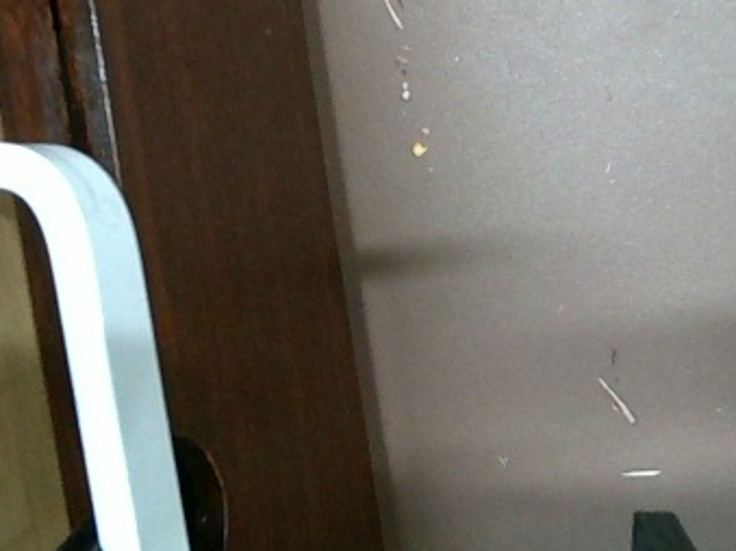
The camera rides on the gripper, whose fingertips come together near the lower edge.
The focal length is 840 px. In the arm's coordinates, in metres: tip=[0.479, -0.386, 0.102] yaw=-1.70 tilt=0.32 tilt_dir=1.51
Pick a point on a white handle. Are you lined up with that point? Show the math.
White handle: pixel (116, 421)
Spot straight below the gripper: (515, 373)
Gap right in the picture: about -0.028 m
Gap up in the picture: about 0.034 m, ignoring height (the point only appears below the landing spot because of the viewpoint)
Picture right, in the arm's axes = (cos(yaw), sin(yaw)) = (cos(-1.70), sin(-1.70)) = (-0.129, -0.992)
Picture up, in the arm's axes = (-sin(yaw), cos(yaw)) = (0.992, -0.129)
Move = gap right * picture right + gap up * picture up = -0.028 * (-0.129, -0.992) + 0.034 * (0.992, -0.129) = (0.037, 0.023) m
Goal = tip + move = (0.479, -0.386) + (0.037, 0.023) = (0.516, -0.363) m
Length of the move = sqrt(0.037^2 + 0.023^2) = 0.044 m
Lined up (within 0.02 m)? 0.044 >= 0.02, so no
